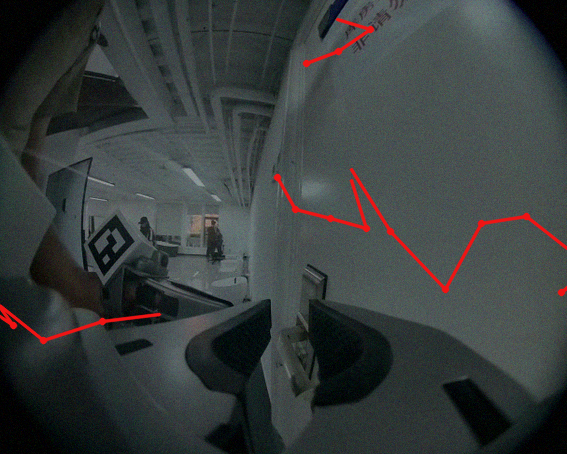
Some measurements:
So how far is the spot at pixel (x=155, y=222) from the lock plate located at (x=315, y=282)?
508.9 cm.
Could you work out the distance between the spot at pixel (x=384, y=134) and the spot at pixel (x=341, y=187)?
8.5 cm.
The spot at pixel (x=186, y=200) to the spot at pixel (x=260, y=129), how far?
338.9 cm.
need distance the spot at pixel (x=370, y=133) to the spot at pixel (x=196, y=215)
442.1 cm.
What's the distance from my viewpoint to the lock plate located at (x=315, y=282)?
21.7 cm.
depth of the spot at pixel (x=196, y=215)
371.3 cm.
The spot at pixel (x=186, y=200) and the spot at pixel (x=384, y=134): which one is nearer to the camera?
The spot at pixel (x=384, y=134).
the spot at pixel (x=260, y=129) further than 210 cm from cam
No.
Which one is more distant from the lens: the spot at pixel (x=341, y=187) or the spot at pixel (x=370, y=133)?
The spot at pixel (x=341, y=187).
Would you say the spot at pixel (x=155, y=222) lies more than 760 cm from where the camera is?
No.
